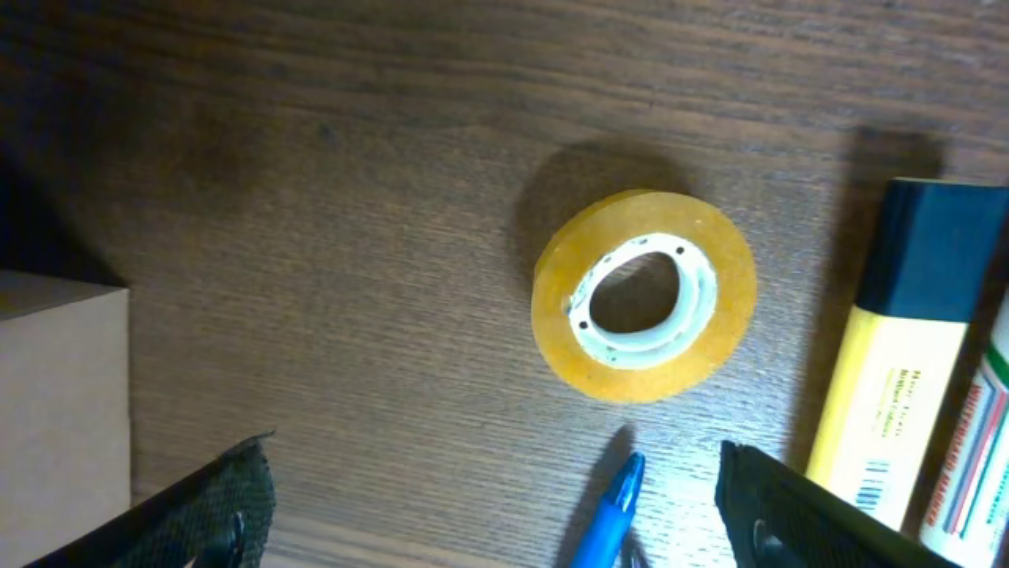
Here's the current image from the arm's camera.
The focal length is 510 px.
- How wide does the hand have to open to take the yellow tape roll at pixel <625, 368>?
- around 5.7 centimetres
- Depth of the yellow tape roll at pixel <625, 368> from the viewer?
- around 13.4 centimetres
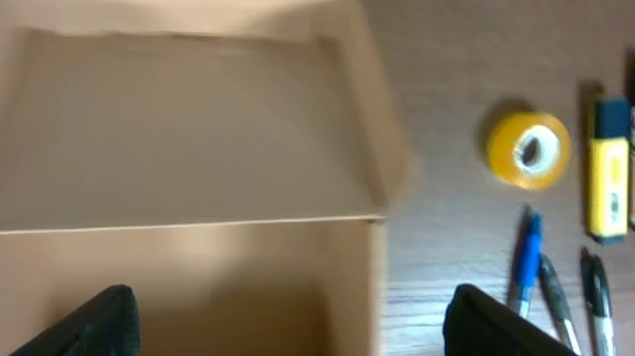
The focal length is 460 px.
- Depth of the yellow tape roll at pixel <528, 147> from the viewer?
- around 33.8 centimetres
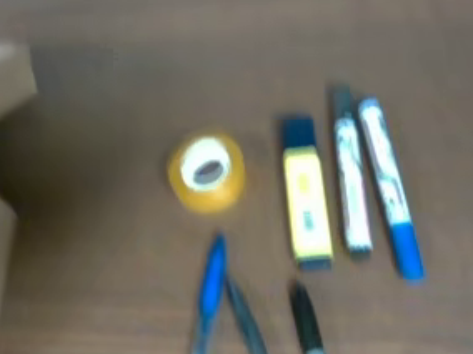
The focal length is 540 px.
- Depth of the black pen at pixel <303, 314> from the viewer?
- around 35.5 centimetres
